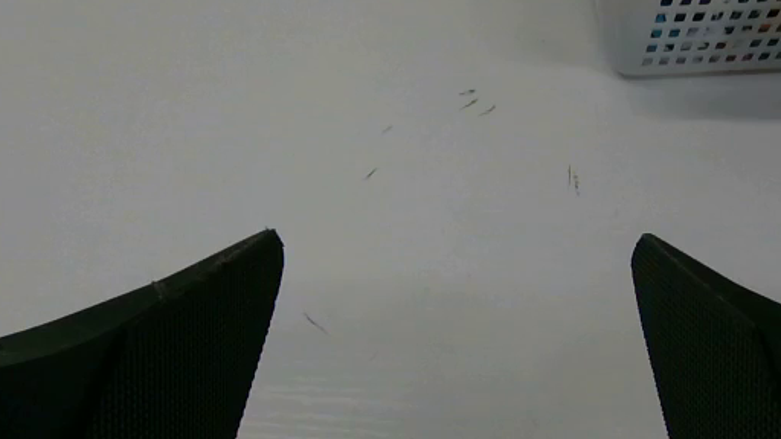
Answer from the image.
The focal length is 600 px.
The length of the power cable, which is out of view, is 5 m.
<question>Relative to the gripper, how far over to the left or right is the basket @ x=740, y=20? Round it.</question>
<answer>right: 6 inches</answer>
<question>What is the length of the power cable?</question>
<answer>The power cable is 5 m long.</answer>
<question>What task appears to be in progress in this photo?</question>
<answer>Unclear; the open gripper holds nothing.</answer>
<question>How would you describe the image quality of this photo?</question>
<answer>The image is somewhat soft and grainy, with dim, muted lighting.</answer>
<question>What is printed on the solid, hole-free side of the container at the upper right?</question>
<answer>The side is not solid; it has holes.</answer>
